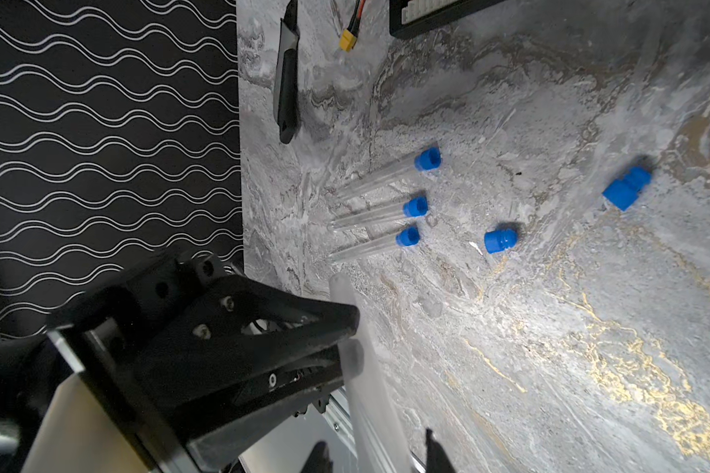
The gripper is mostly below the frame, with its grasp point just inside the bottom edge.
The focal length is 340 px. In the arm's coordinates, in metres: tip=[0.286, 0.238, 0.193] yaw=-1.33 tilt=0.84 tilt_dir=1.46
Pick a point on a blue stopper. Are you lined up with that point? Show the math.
Blue stopper: pixel (416, 206)
Spot straight below the gripper: (591, 314)
Error right in the image: about -0.145 m
Error up in the image: about 0.063 m
Image right, in the arm's axes = (cos(yaw), sin(yaw)) = (cos(-1.33), sin(-1.33)) = (0.238, -0.971)
Image up, in the arm's axes = (-sin(yaw), cos(yaw)) = (0.971, 0.238)
Move = error right * image right + error up * image up = -0.145 * (0.238, -0.971) + 0.063 * (0.971, 0.238) = (0.027, 0.156) m
New position = tip + move = (0.286, 0.238) + (0.027, 0.156) = (0.313, 0.394) m
Distance to move = sqrt(0.027^2 + 0.156^2) = 0.158 m
Lined up (within 0.02 m)? 0.158 >= 0.02, so no
